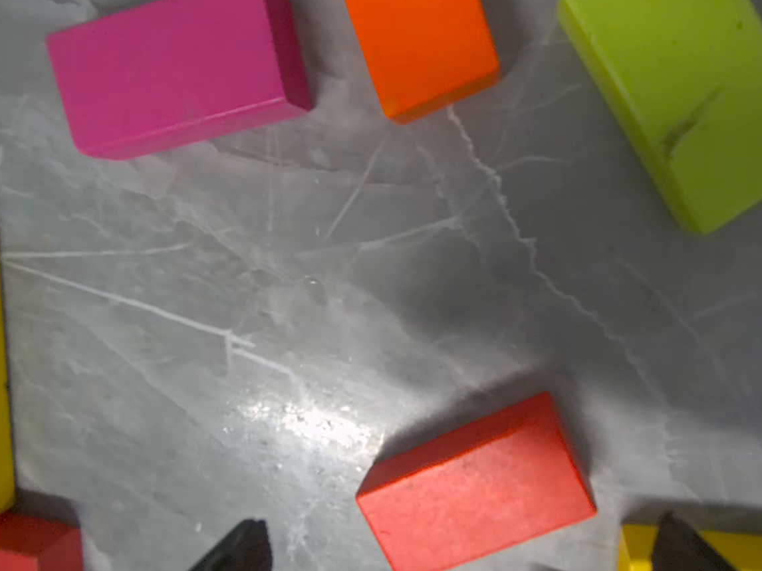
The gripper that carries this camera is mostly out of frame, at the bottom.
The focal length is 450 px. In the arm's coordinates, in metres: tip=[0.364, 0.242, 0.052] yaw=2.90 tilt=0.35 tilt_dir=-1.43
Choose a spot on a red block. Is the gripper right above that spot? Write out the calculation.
Red block: pixel (487, 487)
Going straight down, the gripper lands at: (455, 481)
Gap right in the picture ~ 0.008 m
Gap up in the picture ~ -0.001 m
Picture right, in the arm's axes = (cos(yaw), sin(yaw)) = (cos(2.90), sin(2.90)) = (-0.971, 0.239)
Picture up, in the arm's axes = (-sin(yaw), cos(yaw)) = (-0.239, -0.971)
Move = gap right * picture right + gap up * picture up = 0.008 * (-0.971, 0.239) + (-0.001) * (-0.239, -0.971) = (-0.008, 0.003) m
New position = tip + move = (0.364, 0.242) + (-0.008, 0.003) = (0.356, 0.245) m
Distance to move = sqrt((-0.008)**2 + 0.003**2) = 0.009 m
Lined up (within 0.02 m)? 0.009 < 0.02, so yes
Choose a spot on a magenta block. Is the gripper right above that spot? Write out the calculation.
Magenta block: pixel (181, 72)
Going straight down, the gripper lands at: (455, 481)
Gap right in the picture ~ -0.070 m
Gap up in the picture ~ 0.098 m
Picture right, in the arm's axes = (cos(yaw), sin(yaw)) = (cos(2.90), sin(2.90)) = (-0.971, 0.239)
Picture up, in the arm's axes = (-sin(yaw), cos(yaw)) = (-0.239, -0.971)
Move = gap right * picture right + gap up * picture up = -0.070 * (-0.971, 0.239) + 0.098 * (-0.239, -0.971) = (0.045, -0.112) m
New position = tip + move = (0.364, 0.242) + (0.045, -0.112) = (0.409, 0.130) m
Distance to move = sqrt(0.045**2 + (-0.112)**2) = 0.121 m
Lined up (within 0.02 m)? 0.121 >= 0.02, so no
